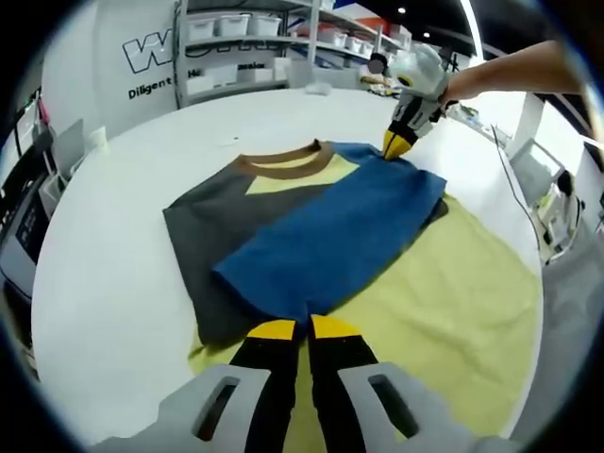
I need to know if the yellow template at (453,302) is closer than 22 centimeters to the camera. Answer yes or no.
yes

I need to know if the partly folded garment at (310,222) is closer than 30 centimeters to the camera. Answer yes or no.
yes

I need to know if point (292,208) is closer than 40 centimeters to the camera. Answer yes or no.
yes

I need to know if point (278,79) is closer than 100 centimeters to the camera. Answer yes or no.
no

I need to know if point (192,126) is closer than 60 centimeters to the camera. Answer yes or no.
yes

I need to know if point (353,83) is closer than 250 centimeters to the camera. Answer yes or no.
yes

